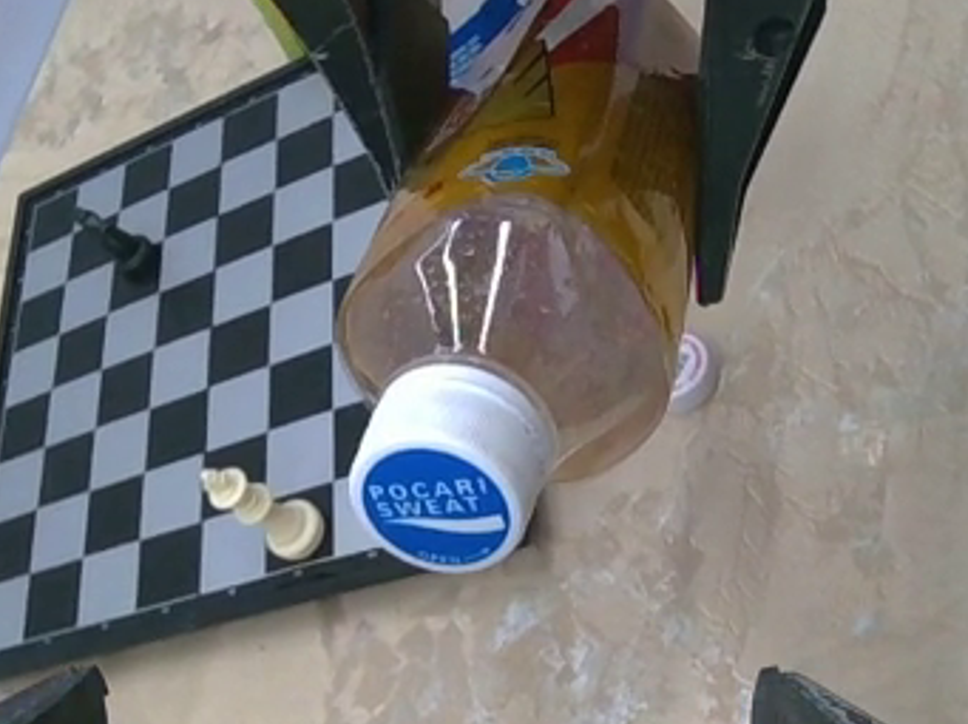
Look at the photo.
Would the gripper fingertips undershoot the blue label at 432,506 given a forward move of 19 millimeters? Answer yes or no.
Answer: Yes.
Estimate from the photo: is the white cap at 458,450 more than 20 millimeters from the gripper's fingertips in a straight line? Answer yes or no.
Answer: Yes.
